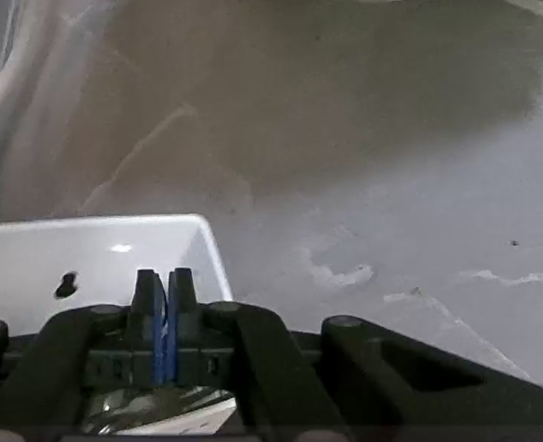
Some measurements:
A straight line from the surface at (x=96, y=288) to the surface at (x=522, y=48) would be ten inches long.
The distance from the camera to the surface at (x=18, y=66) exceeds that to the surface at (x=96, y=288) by eleven inches.
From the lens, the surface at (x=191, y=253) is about ten inches away.
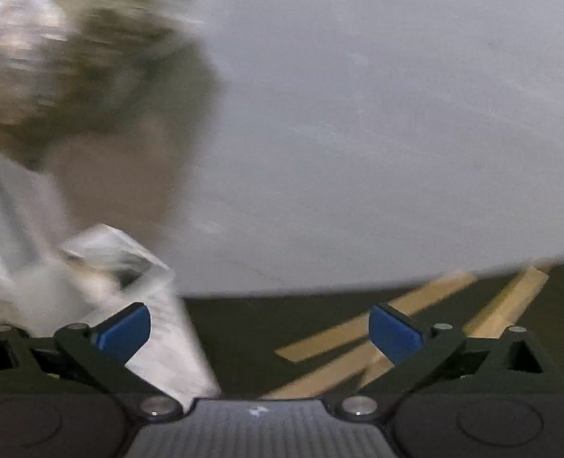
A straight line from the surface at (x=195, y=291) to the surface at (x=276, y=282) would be five inches long.
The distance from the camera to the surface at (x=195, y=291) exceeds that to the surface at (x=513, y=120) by seven inches.
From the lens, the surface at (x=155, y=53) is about twelve inches away.
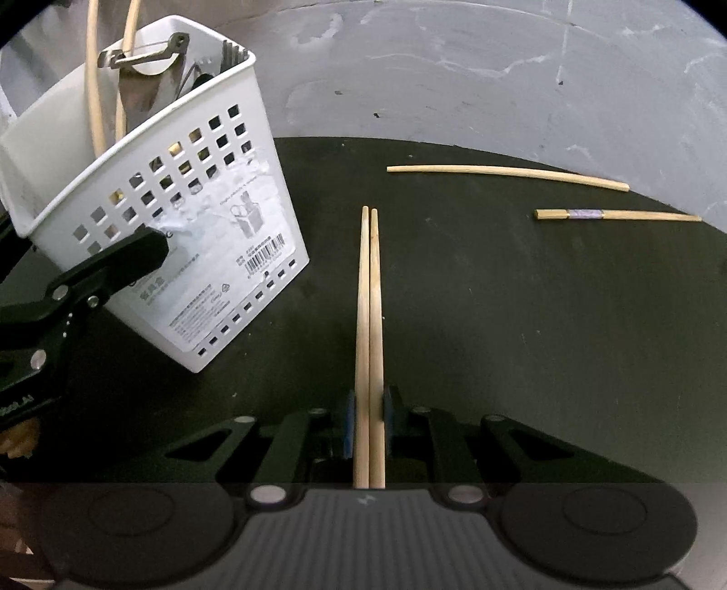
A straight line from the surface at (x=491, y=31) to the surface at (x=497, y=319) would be nine inches long.
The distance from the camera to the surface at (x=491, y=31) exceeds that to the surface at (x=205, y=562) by six inches.
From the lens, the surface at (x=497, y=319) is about eight inches away.
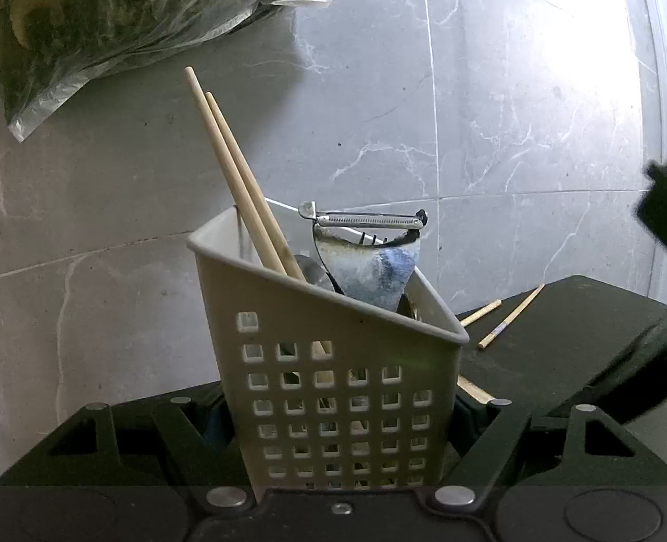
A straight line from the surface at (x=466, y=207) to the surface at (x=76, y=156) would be sixteen inches long.
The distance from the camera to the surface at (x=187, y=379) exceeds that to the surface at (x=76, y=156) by three inches.
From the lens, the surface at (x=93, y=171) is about eleven inches away.
